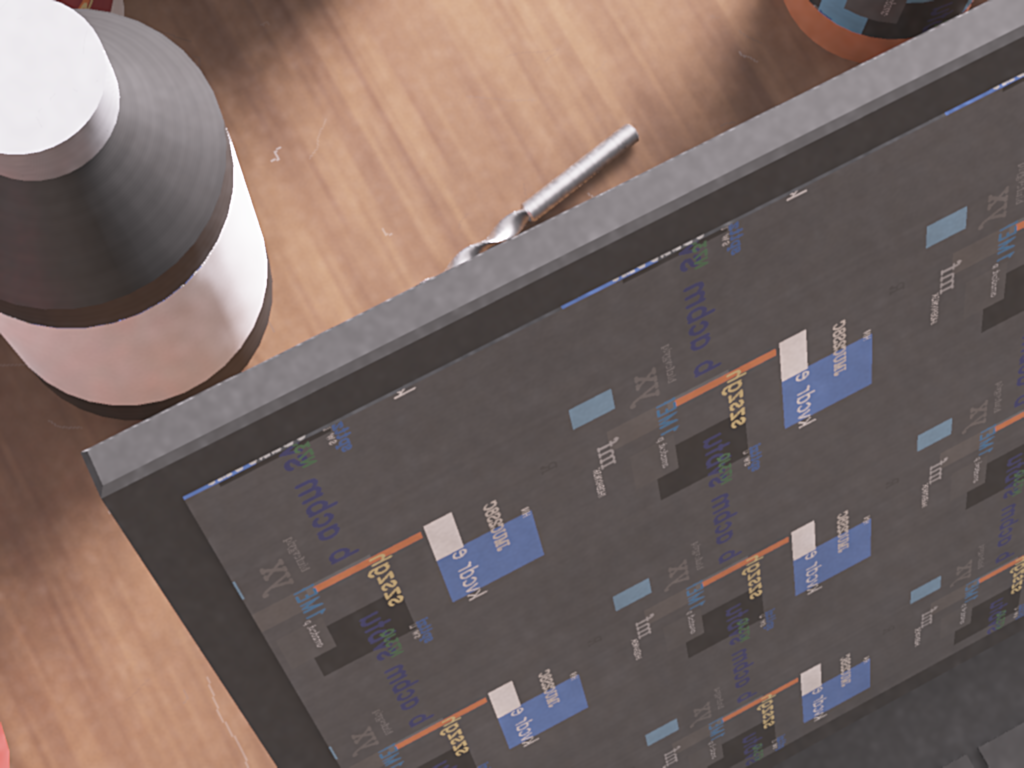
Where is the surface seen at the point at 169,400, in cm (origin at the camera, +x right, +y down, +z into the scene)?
(-7.8, 0.4, 45.3)

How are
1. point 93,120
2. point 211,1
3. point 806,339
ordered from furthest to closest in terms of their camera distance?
point 211,1 > point 93,120 > point 806,339

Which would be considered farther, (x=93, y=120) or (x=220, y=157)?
(x=220, y=157)

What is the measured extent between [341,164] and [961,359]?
0.643ft

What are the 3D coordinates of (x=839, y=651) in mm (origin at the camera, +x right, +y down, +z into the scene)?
(66, 54, 402)

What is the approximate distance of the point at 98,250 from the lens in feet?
1.222

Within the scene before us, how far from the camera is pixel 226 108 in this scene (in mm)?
485

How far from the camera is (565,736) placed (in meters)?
0.371

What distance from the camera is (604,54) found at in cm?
49.0

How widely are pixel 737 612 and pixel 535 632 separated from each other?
0.049 meters

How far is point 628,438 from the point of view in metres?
0.301

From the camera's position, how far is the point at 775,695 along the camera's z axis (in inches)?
15.89

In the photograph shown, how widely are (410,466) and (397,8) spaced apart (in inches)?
9.38

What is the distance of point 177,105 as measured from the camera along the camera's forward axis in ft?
1.244

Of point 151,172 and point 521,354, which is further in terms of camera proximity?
point 151,172

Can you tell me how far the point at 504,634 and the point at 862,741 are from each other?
0.137 m

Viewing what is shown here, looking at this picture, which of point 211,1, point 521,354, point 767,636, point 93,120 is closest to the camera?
point 521,354

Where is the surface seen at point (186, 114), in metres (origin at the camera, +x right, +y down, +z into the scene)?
(-0.062, -0.052, 0.381)

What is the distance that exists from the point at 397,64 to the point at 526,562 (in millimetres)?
206

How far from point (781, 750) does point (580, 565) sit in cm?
12.6

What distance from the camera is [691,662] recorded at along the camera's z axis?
1.222 ft

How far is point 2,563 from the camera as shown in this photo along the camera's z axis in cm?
45.6

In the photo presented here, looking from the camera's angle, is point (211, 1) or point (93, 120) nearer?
point (93, 120)
